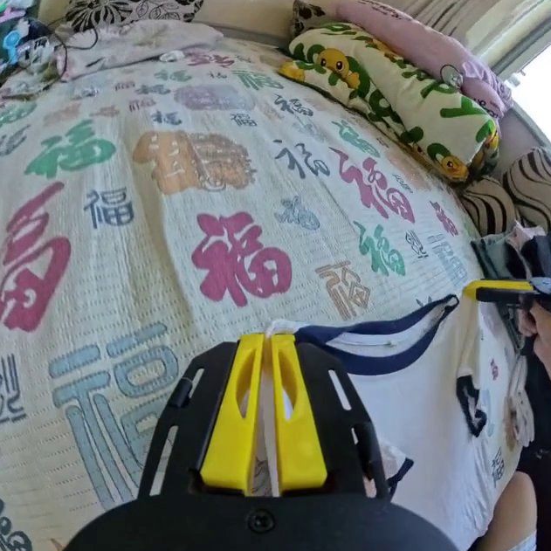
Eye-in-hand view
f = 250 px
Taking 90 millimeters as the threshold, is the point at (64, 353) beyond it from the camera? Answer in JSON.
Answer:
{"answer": true}
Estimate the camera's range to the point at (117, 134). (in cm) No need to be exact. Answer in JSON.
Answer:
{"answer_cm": 40}
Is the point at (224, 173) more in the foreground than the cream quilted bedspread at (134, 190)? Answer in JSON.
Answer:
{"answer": false}
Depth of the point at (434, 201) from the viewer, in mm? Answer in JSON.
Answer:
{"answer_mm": 790}
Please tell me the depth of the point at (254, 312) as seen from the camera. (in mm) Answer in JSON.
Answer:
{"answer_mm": 311}
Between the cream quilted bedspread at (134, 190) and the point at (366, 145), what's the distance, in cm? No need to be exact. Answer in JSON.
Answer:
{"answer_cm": 72}
